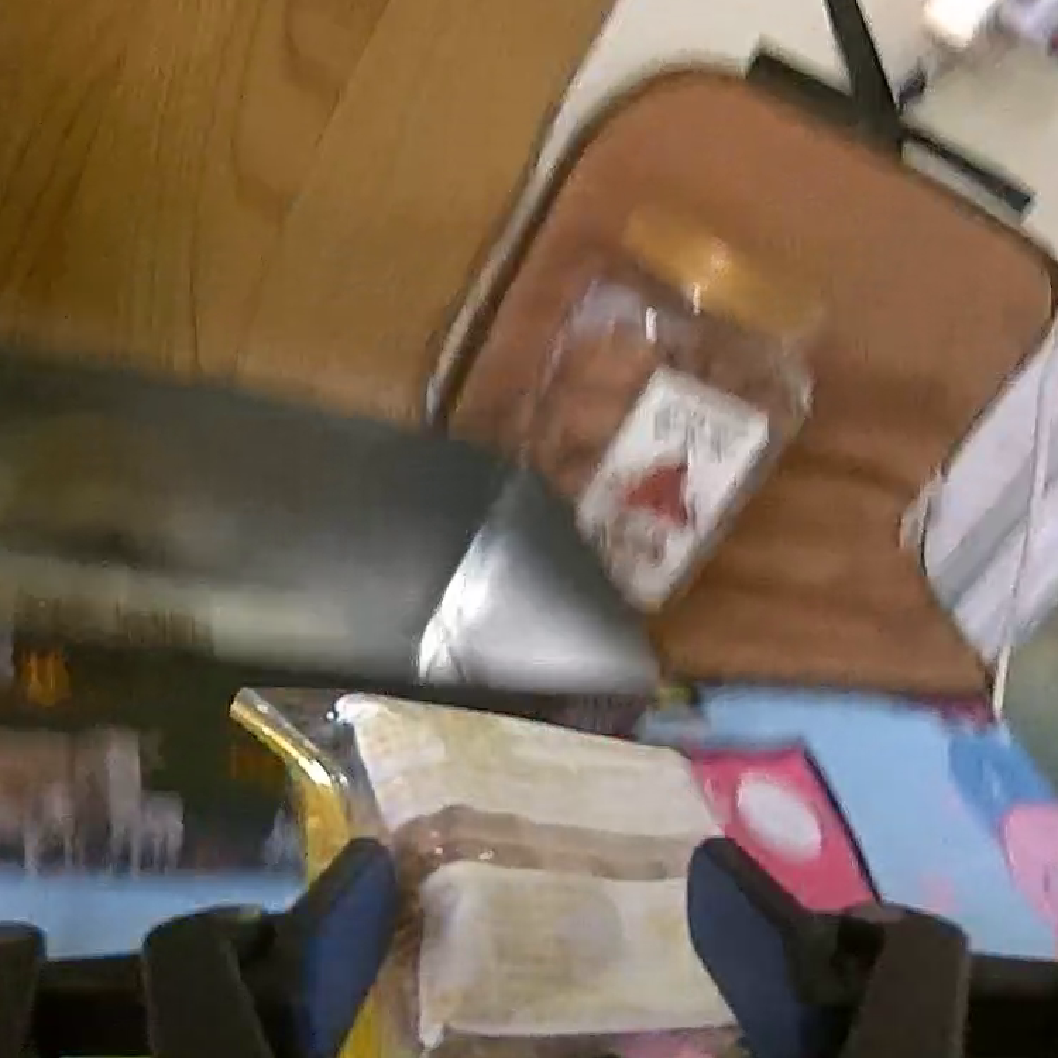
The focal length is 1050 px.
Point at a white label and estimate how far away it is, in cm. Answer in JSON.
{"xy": [686, 449], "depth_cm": 40.6}
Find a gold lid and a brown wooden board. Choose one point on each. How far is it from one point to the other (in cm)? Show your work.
Gold lid: pixel (670, 246), depth ≈ 38.5 cm
Brown wooden board: pixel (944, 296), depth ≈ 54.8 cm
Difference in the image plane ≈ 17.9 cm
Depth difference = 54.8 - 38.5 = 16.3 cm
Distance = sqrt(difference in the image plane^2 + depth difference^2) = sqrt(17.9^2 + 16.3^2) = 24.2 cm
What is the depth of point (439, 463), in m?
0.345
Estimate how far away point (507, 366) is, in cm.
46.9
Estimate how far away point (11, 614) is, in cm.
18.6
